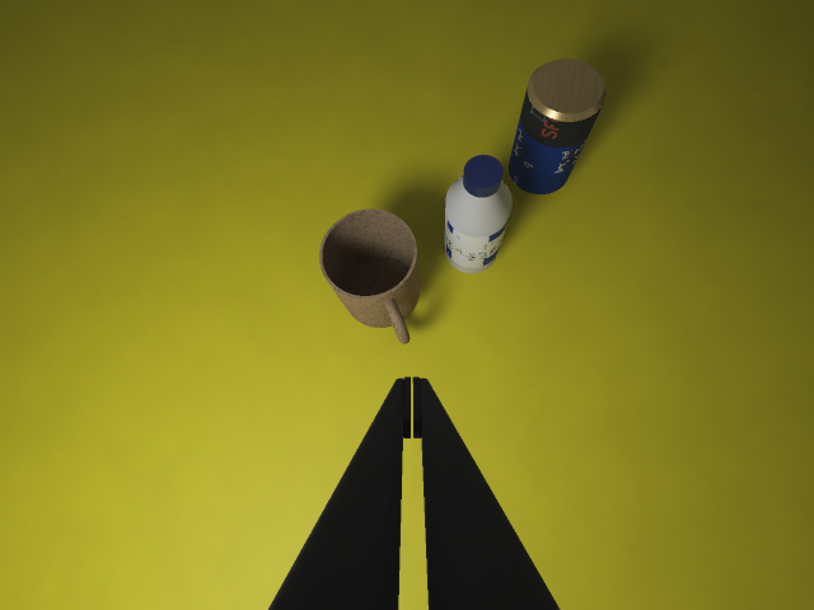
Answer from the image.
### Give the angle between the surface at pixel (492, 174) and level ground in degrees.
1°.

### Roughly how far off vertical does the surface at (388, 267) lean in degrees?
90°.

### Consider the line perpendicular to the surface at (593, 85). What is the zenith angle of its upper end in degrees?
0°.

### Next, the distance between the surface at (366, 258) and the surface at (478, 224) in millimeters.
144 millimeters.

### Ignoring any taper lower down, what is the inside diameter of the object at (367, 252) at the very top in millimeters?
77 millimeters.

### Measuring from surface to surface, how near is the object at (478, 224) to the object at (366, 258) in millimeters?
35 millimeters.

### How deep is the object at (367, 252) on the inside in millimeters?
91 millimeters.

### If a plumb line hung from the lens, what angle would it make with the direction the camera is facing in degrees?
18°.

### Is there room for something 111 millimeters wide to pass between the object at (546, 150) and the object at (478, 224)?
No.

